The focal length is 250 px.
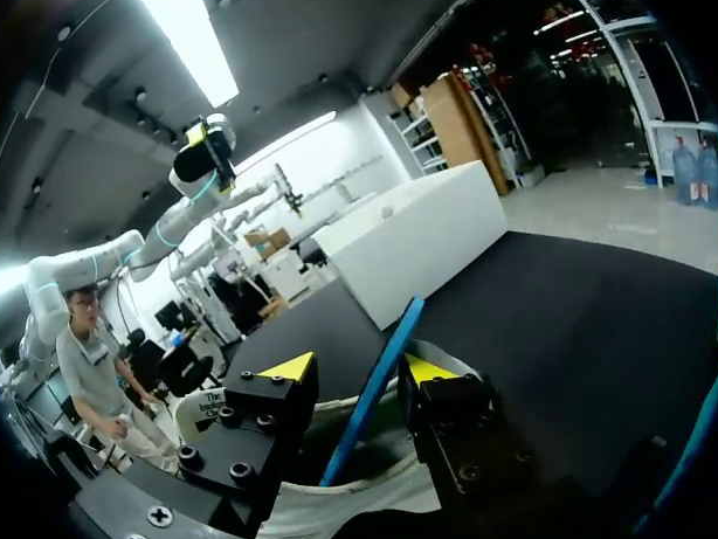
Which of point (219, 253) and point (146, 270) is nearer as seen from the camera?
point (146, 270)

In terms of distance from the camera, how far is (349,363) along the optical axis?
345mm

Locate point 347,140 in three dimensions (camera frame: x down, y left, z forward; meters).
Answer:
(-2.629, 0.230, 4.589)

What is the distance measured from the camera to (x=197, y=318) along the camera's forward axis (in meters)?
1.915

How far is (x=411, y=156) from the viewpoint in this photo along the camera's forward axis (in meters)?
4.807

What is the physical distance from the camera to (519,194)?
8.196ft

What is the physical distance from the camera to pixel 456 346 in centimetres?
25.9

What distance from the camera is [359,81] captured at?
422.5 centimetres

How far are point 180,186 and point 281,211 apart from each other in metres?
4.104

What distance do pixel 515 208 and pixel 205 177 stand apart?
2780 millimetres

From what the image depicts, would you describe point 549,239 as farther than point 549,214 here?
No

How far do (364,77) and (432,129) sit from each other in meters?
1.926

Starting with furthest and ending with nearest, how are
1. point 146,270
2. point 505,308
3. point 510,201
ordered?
point 510,201
point 146,270
point 505,308

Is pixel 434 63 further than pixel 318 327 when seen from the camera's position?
Yes

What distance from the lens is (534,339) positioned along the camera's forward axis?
197mm

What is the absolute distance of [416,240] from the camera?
0.355 m

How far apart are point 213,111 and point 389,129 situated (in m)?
3.486

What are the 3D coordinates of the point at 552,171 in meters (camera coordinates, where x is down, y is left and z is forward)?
(-1.342, -2.654, 2.428)

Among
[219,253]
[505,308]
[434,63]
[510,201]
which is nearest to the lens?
[505,308]

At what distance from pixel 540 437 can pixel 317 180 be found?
4.998 m

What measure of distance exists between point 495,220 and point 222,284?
4.378m

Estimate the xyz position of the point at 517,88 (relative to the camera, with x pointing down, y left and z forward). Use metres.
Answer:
(-2.662, -2.330, 2.335)

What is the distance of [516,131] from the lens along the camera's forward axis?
241.1 cm
